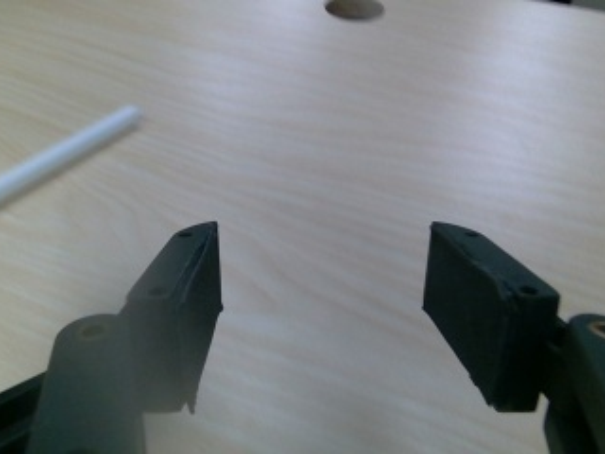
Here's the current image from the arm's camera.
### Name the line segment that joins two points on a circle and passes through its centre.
That line segment is called a diameter.

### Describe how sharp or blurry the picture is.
Slightly blurry and soft.

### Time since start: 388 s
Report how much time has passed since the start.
388 seconds

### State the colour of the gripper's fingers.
The gripper's fingers are black or very dark grey.

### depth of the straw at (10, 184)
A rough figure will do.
20 cm

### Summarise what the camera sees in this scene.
Two dark gripper fingers are held open over a pale surface with a wood-grain look. A thin, light-coloured rod enters from the left edge, and a round hole is visible near the top. The area between the fingers is empty.

